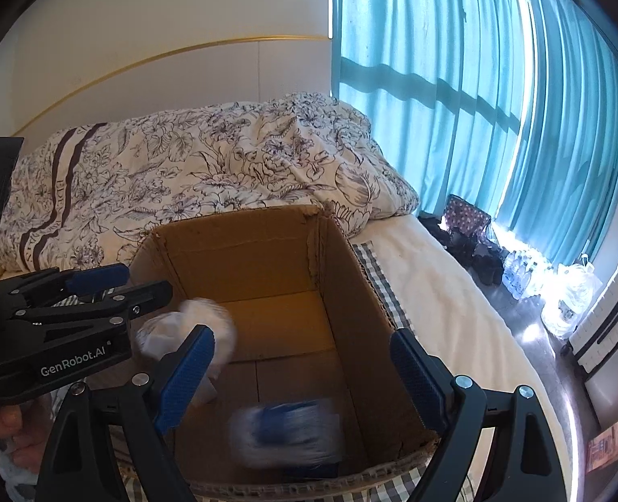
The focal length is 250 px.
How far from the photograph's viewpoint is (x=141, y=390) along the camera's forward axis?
61 mm

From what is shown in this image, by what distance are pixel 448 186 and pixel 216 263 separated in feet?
5.580

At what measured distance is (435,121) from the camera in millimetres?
1204

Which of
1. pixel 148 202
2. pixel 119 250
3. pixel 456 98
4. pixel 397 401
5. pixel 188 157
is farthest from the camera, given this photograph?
pixel 456 98

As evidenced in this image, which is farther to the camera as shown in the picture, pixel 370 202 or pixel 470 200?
pixel 470 200

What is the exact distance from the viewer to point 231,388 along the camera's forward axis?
10.07 inches

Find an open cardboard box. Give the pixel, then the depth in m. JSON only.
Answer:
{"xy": [243, 252], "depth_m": 0.314}

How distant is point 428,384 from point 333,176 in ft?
1.380

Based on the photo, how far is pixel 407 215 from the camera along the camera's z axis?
57.7 cm

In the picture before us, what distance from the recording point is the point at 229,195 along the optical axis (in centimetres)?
46.5

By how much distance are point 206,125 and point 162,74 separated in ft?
2.110

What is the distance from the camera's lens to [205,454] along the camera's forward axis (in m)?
0.186

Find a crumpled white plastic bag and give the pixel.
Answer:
(190, 325)

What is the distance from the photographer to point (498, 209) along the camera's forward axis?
1665 millimetres

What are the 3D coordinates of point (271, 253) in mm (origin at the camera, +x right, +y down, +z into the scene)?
(-48, 3, 325)

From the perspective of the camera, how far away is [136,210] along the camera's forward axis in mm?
446

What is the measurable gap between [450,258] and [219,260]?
0.425 metres

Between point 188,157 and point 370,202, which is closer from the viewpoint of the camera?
point 370,202

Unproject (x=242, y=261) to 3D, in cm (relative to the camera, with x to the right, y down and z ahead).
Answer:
(-8.8, 1.4, 32.2)
